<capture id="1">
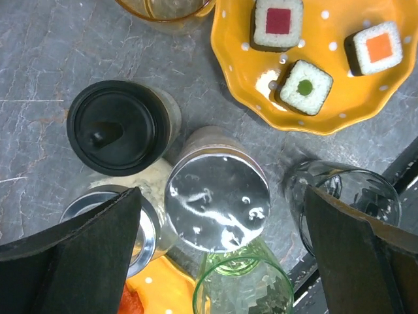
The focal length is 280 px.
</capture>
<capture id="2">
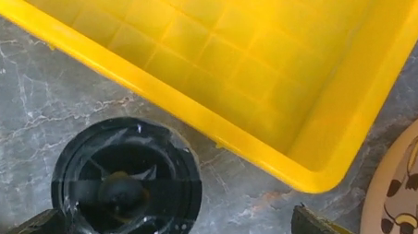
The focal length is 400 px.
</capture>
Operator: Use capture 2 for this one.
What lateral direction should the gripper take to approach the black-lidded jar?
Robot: left
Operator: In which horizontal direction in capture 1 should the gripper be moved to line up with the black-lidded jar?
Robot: left
